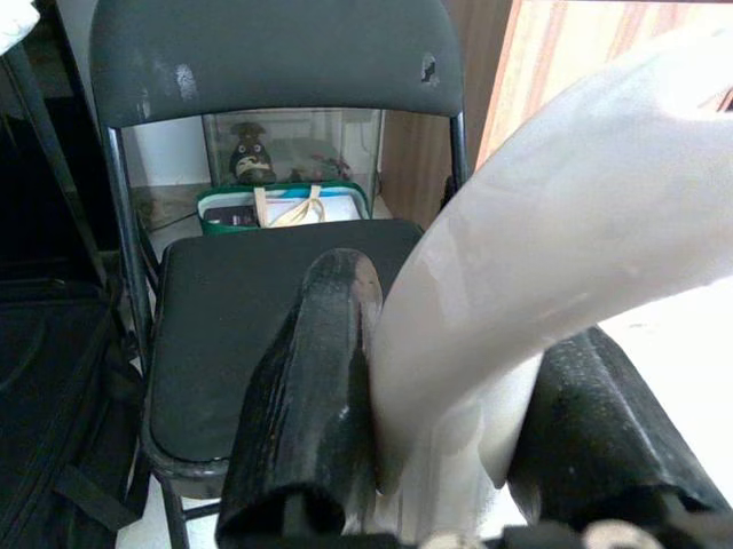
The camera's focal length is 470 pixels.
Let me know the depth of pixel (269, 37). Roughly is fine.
21 inches
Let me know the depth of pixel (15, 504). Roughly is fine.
21 inches
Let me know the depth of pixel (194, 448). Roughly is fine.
16 inches
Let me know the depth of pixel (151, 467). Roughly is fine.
16 inches
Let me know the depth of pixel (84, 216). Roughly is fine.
33 inches
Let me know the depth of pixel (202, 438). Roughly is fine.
16 inches
